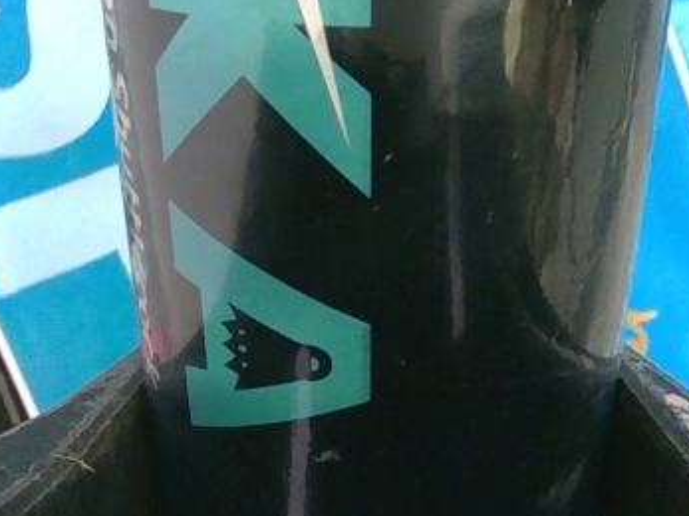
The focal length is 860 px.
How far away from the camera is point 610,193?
8.8 centimetres

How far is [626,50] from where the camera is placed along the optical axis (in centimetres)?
8.1

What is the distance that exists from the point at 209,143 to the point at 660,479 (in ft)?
0.207

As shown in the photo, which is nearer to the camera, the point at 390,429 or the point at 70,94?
the point at 390,429

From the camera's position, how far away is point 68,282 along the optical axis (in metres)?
0.273

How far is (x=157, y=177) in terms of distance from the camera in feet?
0.291

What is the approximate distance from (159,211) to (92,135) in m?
0.212

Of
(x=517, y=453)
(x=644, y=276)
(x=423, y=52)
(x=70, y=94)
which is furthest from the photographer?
(x=70, y=94)

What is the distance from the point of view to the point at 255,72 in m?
0.077

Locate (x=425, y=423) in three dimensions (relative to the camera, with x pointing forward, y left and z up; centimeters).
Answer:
(9.1, -0.9, -1.7)

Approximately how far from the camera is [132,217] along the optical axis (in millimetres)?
98

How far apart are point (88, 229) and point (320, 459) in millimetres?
204

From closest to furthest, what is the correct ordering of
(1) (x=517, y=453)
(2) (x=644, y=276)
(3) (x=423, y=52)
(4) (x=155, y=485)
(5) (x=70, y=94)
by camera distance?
(3) (x=423, y=52), (1) (x=517, y=453), (4) (x=155, y=485), (2) (x=644, y=276), (5) (x=70, y=94)

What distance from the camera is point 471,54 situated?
2.90 inches

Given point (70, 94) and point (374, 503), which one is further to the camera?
point (70, 94)

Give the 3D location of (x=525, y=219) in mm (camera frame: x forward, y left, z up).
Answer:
(82, -18, 4)

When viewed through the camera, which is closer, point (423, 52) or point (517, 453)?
point (423, 52)

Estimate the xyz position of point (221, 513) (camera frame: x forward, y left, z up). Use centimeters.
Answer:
(10.5, 1.5, -3.1)

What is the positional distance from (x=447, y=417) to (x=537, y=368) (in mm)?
11

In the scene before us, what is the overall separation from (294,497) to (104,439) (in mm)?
23

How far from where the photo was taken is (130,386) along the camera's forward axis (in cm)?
11.8

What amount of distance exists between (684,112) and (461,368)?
0.201 meters

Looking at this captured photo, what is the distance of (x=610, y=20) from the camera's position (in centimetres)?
7.8
